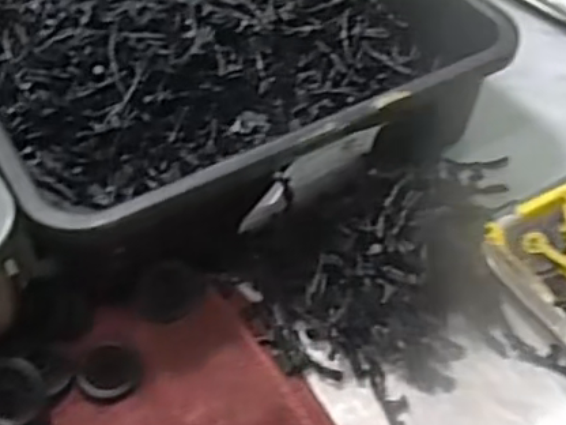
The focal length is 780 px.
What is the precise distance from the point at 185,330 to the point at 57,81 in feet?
0.751

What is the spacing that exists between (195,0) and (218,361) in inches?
11.84

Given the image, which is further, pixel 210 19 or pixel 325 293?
pixel 210 19

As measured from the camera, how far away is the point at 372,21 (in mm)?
632

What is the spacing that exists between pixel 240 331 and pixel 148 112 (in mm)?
183

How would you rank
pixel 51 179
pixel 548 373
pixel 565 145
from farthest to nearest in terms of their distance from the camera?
pixel 565 145
pixel 51 179
pixel 548 373

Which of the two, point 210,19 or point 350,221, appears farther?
point 210,19

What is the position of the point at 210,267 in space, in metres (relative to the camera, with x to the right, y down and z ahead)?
(-0.047, 0.035, 0.502)

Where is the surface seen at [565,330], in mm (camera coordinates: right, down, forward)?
(172, 71, 480)

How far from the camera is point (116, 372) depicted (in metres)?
0.463

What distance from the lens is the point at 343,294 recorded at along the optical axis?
1.602 ft

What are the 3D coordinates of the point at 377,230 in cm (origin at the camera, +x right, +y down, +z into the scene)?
(6.0, 1.1, 49.6)

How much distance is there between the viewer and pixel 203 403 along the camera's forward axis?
0.451 meters

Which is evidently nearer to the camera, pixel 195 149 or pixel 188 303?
pixel 188 303

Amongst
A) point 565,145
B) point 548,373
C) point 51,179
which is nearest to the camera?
point 548,373

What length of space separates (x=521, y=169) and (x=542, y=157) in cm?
2.5

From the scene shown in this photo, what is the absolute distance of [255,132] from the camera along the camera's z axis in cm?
60.5

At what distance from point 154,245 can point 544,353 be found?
250 millimetres

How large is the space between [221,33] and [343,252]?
0.731 ft

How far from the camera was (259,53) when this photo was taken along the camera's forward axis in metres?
0.618

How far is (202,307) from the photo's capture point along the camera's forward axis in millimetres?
496

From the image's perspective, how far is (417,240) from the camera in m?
0.494

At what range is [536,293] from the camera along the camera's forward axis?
1.615 ft
